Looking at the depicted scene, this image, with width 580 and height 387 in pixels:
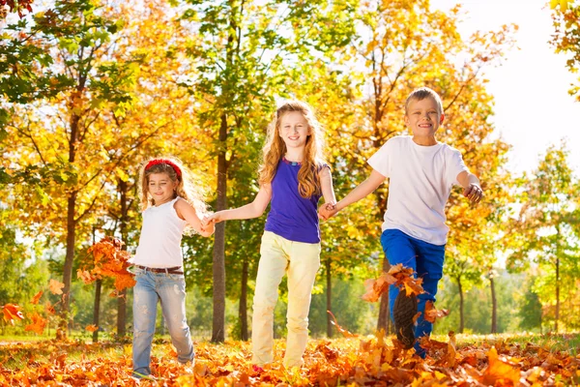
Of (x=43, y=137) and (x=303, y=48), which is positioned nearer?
(x=303, y=48)

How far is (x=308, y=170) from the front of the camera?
5.63 meters

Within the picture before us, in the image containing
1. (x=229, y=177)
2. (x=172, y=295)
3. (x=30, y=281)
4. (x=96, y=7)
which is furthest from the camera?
(x=30, y=281)

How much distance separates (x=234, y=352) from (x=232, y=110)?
17.2ft

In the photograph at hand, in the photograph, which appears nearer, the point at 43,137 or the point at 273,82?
the point at 273,82

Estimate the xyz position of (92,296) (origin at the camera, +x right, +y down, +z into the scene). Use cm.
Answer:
(-2293, 1194, 7688)

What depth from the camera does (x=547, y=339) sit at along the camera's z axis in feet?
29.1

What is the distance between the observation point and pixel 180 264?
5.86 meters

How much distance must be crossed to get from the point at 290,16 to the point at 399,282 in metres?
9.80

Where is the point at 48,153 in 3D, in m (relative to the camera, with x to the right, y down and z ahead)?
(-5.81, -0.97, 15.95)

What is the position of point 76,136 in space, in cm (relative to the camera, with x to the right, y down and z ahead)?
(-528, -140, 1642)

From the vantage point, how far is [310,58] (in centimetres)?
1355

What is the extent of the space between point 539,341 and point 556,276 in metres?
23.8

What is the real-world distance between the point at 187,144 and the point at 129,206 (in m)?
4.70

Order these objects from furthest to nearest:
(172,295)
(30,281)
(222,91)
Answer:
(30,281), (222,91), (172,295)

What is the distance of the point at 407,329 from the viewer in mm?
4684

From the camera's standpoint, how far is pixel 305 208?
5547 millimetres

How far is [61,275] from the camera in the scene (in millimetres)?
25859

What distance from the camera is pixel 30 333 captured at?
3759cm

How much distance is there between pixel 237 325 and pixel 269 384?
27.8m

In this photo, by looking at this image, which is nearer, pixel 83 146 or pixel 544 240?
pixel 83 146

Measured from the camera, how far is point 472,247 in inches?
651

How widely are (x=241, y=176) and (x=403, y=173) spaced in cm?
1385
